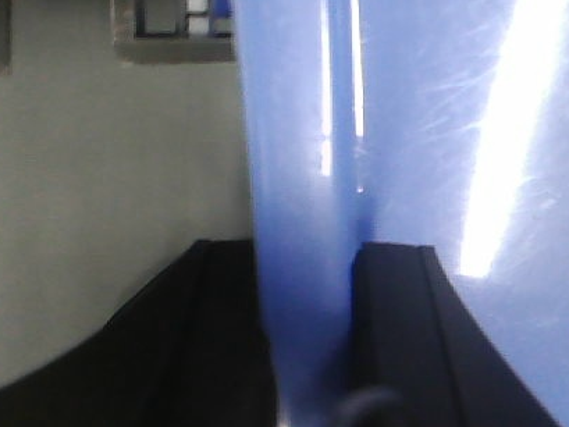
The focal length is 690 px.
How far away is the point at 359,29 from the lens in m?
0.134

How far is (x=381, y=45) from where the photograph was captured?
0.440 feet

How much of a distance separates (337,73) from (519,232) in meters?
0.066

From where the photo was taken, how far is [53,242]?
0.958 metres

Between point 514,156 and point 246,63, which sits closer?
point 246,63

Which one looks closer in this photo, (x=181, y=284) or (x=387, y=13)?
(x=181, y=284)

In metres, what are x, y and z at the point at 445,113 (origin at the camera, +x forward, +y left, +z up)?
(0.137, -0.032, 0.020)

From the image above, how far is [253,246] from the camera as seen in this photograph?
105mm

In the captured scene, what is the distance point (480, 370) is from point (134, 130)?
2.971ft

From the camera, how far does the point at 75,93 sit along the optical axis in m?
0.935

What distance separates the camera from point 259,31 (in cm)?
9.7

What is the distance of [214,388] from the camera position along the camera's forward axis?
0.079 meters

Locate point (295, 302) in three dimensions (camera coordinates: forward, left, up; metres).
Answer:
(0.098, -0.002, -0.012)

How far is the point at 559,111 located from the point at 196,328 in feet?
0.308

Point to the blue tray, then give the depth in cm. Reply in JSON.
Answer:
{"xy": [537, 120], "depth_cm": 14.1}

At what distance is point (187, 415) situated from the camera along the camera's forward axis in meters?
0.075

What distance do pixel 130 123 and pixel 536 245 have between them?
85.0 centimetres
